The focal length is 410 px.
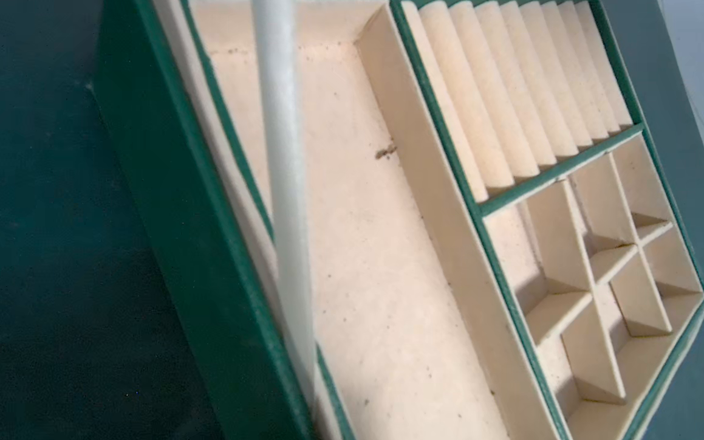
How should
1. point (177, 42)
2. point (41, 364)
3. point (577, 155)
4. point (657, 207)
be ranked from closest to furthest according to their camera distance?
point (177, 42)
point (41, 364)
point (577, 155)
point (657, 207)

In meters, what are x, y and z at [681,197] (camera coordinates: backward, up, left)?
(-0.419, 0.019, -0.328)

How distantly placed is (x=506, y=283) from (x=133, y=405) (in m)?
0.108

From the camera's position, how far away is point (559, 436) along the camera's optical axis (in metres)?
0.110

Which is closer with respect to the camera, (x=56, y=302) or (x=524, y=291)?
(x=56, y=302)

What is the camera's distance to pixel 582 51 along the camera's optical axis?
0.637 feet

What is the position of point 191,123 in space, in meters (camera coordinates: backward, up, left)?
(-0.077, 0.017, 0.030)

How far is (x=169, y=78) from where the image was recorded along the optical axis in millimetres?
78

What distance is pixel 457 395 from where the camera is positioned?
0.362 feet

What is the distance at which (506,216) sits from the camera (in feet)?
0.468

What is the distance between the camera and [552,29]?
7.13 inches

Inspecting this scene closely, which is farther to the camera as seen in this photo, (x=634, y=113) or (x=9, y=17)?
(x=634, y=113)

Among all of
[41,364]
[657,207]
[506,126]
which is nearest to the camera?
[41,364]

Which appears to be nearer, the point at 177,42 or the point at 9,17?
the point at 177,42

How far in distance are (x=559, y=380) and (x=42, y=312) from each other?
0.159 meters

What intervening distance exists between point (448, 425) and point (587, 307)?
72 millimetres

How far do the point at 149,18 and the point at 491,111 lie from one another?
10.3cm

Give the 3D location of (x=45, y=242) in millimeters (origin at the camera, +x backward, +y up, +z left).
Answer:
(-107, -6, 82)

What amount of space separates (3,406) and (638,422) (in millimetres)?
183

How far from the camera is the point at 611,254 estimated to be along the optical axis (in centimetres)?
17.5

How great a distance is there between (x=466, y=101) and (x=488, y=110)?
11 millimetres

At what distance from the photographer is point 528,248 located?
5.78 inches

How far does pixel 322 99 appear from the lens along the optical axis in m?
0.111
